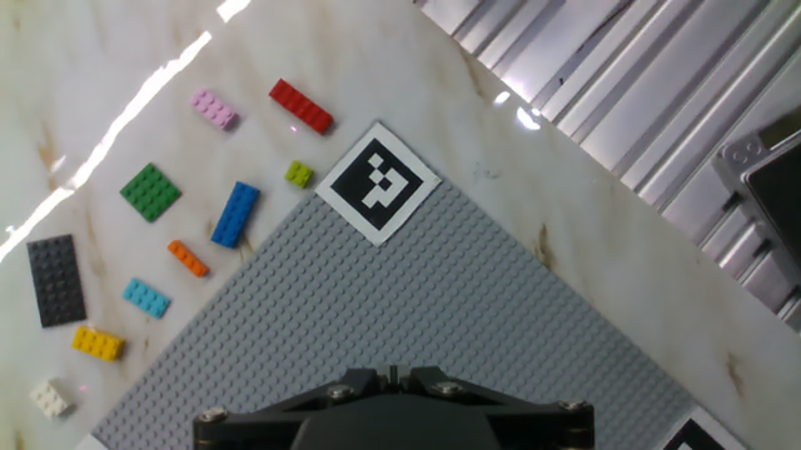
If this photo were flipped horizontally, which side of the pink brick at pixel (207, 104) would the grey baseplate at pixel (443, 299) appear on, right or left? Left.
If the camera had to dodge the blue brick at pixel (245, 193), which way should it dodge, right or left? Right.
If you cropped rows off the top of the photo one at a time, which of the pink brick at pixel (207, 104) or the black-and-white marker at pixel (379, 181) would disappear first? The pink brick.
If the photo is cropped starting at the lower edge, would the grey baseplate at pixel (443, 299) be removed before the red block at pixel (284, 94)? Yes.
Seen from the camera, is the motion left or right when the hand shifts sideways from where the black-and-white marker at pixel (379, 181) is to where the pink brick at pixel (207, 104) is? Left.
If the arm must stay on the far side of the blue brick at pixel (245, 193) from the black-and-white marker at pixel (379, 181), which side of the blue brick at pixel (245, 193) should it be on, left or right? Left.
